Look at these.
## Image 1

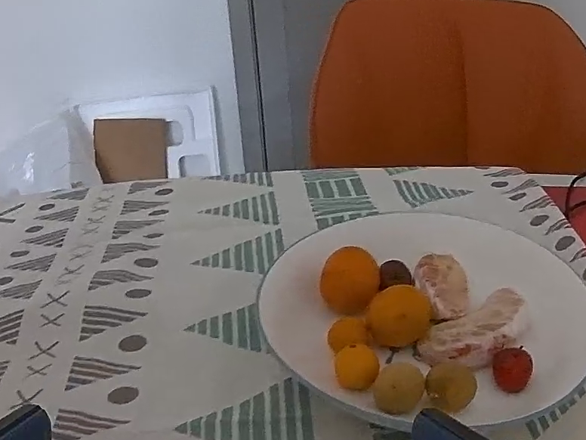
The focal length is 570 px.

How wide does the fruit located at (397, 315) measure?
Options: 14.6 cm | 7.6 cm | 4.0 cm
4.0 cm

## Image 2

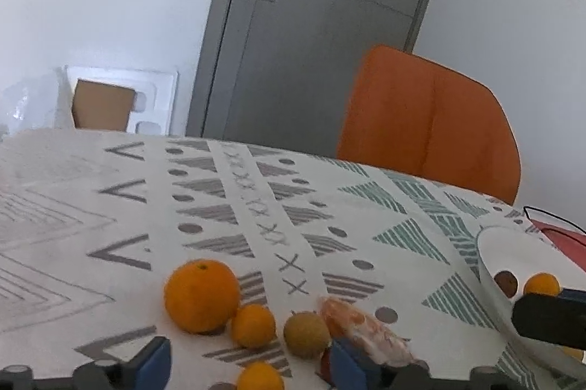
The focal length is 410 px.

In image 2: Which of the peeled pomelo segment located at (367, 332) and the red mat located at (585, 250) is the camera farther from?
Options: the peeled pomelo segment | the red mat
the red mat

